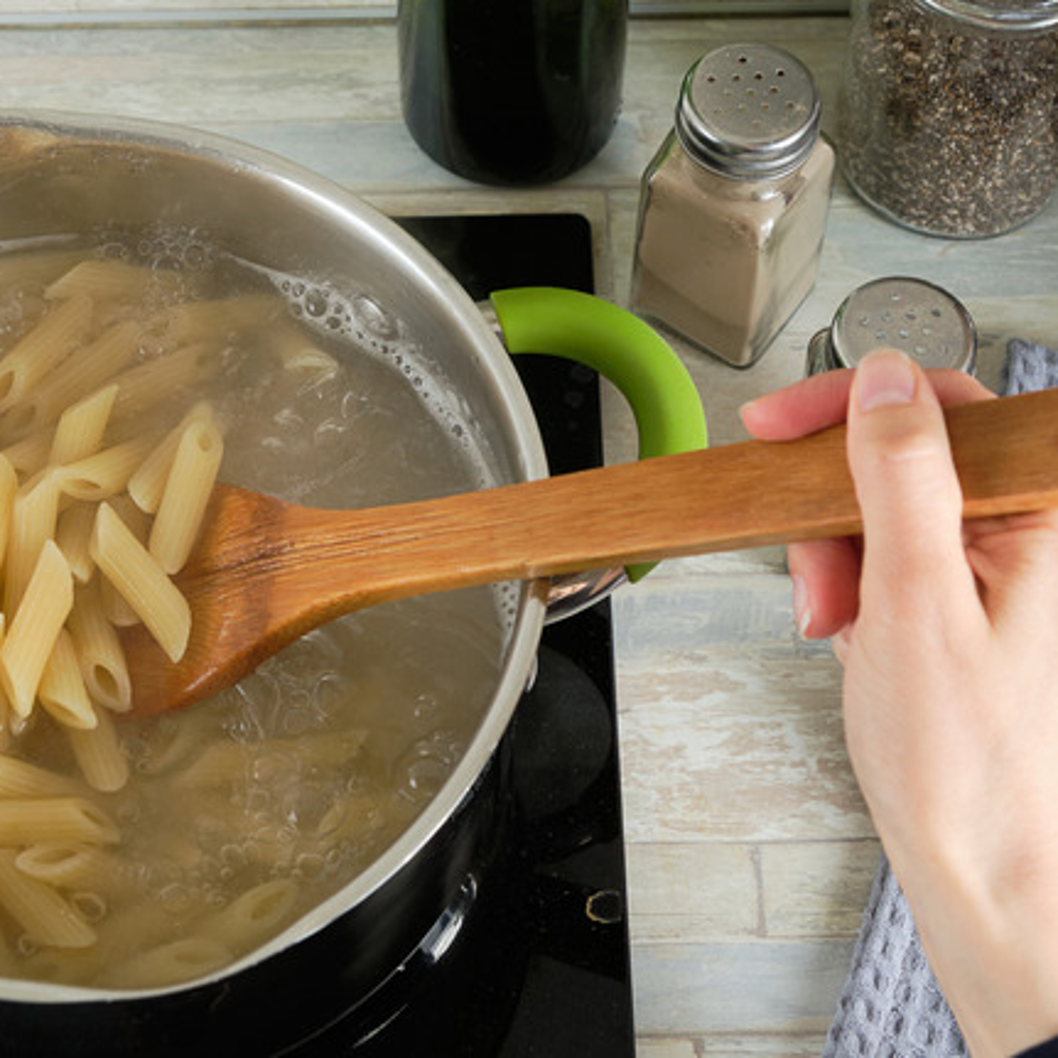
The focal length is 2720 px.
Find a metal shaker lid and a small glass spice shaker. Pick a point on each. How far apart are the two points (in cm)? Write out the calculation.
Metal shaker lid: at (897, 327), depth ≈ 71.2 cm
Small glass spice shaker: at (735, 204), depth ≈ 72.3 cm
Offset across the image ≈ 5.3 cm
Depth offset = 72.3 − 71.2 = 1.1 cm
Distance = √(offset across the image² + depth offset²) = √(5.3² + 1.1²) = 5.4 cm
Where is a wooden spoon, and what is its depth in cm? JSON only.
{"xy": [617, 521], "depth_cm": 60.6}
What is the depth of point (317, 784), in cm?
66.9
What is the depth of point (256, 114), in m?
0.820
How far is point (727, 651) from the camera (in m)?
0.730
